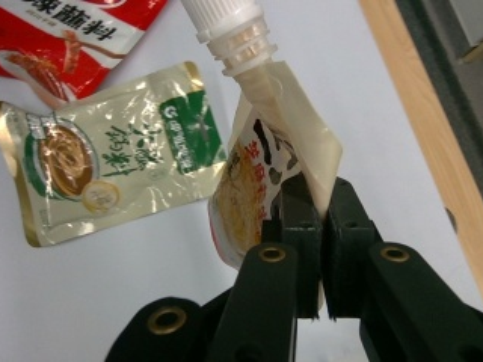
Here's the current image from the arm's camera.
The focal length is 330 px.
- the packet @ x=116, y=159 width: 11.6 centimeters
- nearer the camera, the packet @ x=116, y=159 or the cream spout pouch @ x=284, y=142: the cream spout pouch
